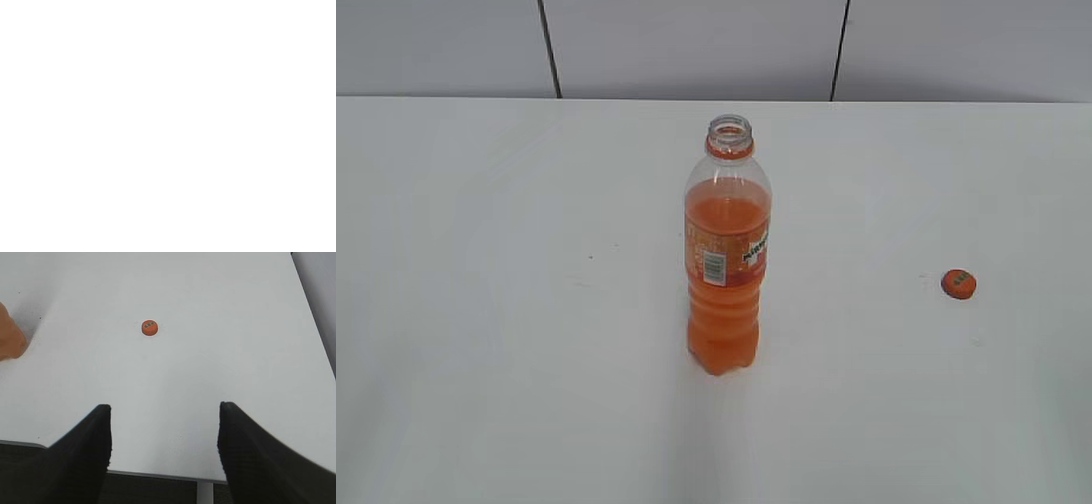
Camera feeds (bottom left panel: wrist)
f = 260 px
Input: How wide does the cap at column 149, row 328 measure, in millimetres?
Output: 29
